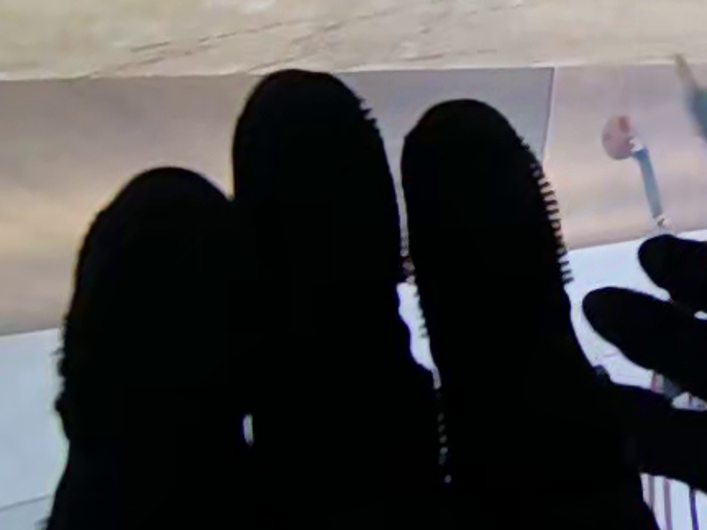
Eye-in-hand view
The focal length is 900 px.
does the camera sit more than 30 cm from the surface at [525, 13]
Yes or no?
yes

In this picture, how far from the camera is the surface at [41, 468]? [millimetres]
540 mm

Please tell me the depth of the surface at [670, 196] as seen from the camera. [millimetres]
706 mm

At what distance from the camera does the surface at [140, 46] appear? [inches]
18.8 in

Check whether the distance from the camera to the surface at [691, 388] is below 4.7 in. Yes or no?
no

